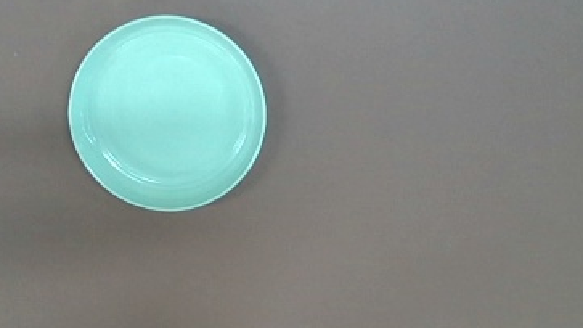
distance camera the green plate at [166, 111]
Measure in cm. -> 64.5 cm.
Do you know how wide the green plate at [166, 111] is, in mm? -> 199 mm.
